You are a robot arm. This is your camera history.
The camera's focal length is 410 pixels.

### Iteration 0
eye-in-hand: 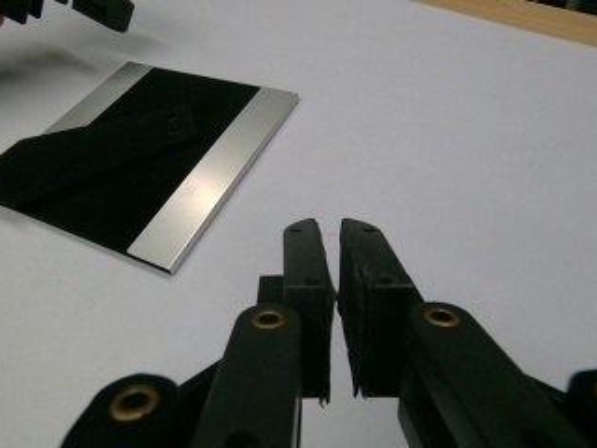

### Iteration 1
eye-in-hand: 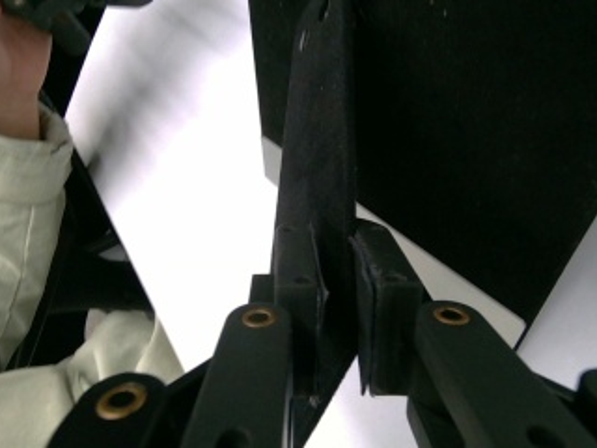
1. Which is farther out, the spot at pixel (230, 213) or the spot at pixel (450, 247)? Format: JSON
{"result": "spot at pixel (230, 213)"}
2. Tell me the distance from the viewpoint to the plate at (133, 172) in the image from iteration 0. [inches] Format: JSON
{"result_in": 10}
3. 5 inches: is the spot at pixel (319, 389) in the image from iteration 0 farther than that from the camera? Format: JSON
{"result": false}
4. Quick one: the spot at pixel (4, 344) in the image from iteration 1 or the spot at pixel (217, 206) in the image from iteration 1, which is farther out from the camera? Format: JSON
{"result": "spot at pixel (4, 344) in the image from iteration 1"}
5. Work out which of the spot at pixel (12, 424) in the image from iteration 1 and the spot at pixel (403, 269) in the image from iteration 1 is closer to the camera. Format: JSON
{"result": "spot at pixel (403, 269) in the image from iteration 1"}
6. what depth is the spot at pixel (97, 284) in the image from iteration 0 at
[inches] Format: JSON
{"result_in": 8}
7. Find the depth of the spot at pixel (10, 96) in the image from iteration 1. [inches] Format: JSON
{"result_in": 12}
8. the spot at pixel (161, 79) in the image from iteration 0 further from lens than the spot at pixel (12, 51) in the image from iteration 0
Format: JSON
{"result": false}
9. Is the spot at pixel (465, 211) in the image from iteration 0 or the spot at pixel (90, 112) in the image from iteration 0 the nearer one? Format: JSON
{"result": "spot at pixel (465, 211) in the image from iteration 0"}
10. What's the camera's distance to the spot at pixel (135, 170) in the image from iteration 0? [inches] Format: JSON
{"result_in": 10}
